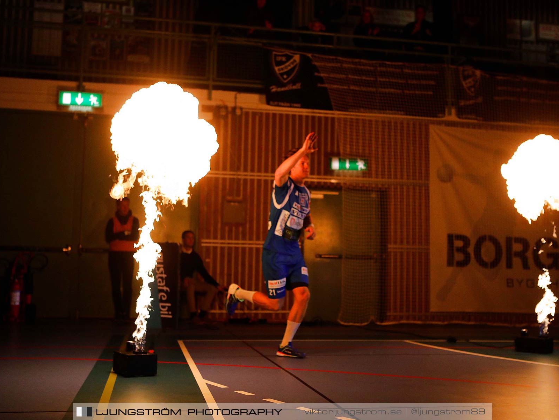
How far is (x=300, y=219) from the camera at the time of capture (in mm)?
6737

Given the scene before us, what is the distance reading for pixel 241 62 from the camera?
12496 millimetres

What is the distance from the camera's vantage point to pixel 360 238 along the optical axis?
1257cm

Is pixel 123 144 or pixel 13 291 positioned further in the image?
pixel 13 291

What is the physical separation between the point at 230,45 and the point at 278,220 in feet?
23.0

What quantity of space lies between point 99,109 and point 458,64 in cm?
783

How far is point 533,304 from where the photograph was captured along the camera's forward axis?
1257 centimetres

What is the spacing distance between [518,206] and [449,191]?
459cm

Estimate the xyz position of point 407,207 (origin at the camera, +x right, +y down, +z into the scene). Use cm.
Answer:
(271, -6, 1264)

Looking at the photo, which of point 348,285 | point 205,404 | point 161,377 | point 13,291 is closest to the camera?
point 205,404

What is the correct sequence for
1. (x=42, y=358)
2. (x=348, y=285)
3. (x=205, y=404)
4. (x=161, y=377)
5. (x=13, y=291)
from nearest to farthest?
(x=205, y=404), (x=161, y=377), (x=42, y=358), (x=13, y=291), (x=348, y=285)

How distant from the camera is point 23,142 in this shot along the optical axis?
1143 centimetres

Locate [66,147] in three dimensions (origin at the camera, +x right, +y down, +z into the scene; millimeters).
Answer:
(-4116, -1210, 11559)

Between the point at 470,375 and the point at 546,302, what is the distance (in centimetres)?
270

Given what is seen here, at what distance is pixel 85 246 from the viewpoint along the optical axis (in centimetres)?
1142

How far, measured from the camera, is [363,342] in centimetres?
852

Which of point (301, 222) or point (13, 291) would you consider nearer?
point (301, 222)

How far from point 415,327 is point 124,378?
8024mm

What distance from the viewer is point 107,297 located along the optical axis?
11359 millimetres

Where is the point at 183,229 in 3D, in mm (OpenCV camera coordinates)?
(-1880, 375, 11775)

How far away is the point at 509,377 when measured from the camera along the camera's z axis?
5365 millimetres

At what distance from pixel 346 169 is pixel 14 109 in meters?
6.57

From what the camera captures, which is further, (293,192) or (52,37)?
(52,37)
